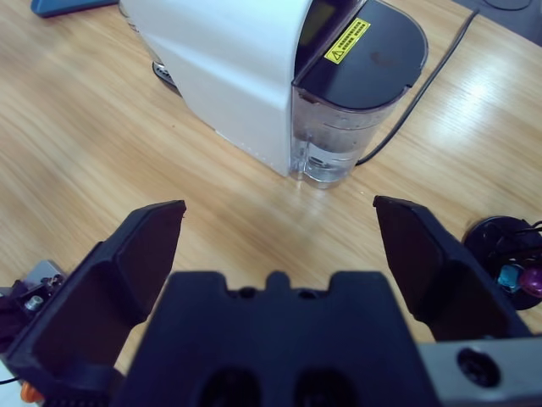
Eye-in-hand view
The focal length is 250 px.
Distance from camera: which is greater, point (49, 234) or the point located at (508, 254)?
point (49, 234)
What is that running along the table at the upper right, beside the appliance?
It's a black cable.
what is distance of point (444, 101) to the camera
356 millimetres
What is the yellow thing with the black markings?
It's a warning label stuck on a dark lid.
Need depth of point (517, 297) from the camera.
272 millimetres
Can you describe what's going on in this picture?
A dark two-fingered gripper is held open above a table with a light wood-grain surface. Beyond it stands a white appliance with a clear water tank and a black cord. Parts of other objects show at the left and right edges.
